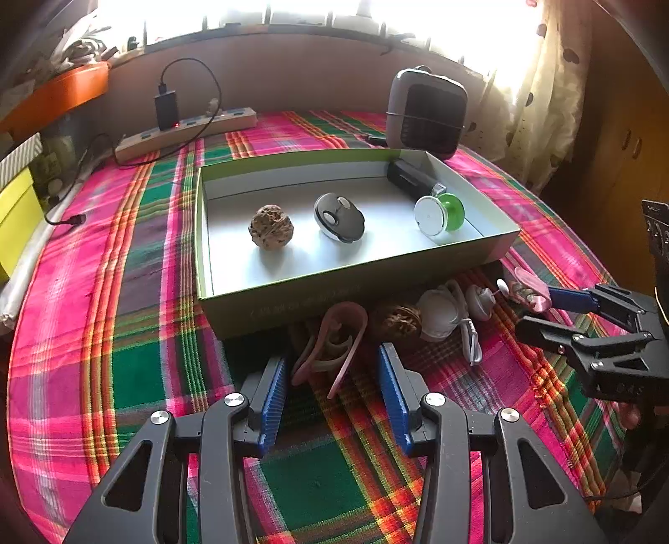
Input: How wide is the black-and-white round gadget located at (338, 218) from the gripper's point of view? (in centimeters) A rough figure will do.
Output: About 4 centimeters.
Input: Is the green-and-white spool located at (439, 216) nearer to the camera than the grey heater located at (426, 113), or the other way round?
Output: The green-and-white spool.
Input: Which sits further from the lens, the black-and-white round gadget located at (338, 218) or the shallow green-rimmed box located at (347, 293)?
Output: The black-and-white round gadget.
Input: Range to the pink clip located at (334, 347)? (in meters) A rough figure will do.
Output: About 0.12 meters.
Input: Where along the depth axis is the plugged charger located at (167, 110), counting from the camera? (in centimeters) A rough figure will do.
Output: About 28 centimeters.
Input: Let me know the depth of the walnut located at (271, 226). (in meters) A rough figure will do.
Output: About 0.15 meters.
